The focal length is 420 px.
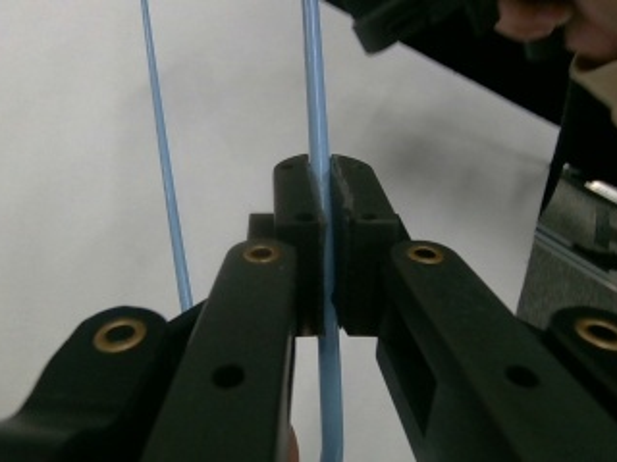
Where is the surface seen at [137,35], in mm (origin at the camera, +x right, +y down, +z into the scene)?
(-149, -171, 359)

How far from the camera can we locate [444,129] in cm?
39.7

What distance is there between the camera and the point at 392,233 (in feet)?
0.279

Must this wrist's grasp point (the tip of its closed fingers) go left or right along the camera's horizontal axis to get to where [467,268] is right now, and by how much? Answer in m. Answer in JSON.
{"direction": "right", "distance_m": 0.027}

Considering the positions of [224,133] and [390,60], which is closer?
[224,133]

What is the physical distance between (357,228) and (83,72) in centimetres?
32.2

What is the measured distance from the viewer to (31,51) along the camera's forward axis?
0.315 metres

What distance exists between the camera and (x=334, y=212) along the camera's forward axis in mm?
102

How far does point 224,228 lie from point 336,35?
274mm

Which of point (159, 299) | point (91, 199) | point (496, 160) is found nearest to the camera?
point (159, 299)

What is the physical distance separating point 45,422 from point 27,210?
0.244m

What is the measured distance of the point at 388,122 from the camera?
38.1 centimetres

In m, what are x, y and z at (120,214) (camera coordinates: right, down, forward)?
(-0.118, -0.010, 0.259)

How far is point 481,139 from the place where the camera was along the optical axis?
402 mm

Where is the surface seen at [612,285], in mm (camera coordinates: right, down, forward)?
(899, 163, 1259)

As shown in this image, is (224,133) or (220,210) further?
(224,133)

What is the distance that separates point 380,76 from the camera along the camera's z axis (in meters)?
0.419

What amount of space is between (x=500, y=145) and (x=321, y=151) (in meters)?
0.345

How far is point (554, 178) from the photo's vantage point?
0.411 metres

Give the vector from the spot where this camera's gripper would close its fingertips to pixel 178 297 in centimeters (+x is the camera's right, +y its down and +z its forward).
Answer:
(-7.7, 4.3, 13.3)

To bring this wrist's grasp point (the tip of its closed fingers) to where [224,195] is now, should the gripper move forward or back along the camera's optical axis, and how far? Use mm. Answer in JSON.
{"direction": "forward", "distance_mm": 182}

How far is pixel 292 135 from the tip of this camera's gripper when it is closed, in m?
0.244

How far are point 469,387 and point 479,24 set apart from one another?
0.243 m

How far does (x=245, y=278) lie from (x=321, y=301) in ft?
0.086

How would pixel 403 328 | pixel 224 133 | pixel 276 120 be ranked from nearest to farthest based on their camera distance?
1. pixel 403 328
2. pixel 224 133
3. pixel 276 120

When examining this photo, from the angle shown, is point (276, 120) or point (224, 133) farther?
point (276, 120)

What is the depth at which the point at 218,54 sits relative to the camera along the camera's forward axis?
372 mm
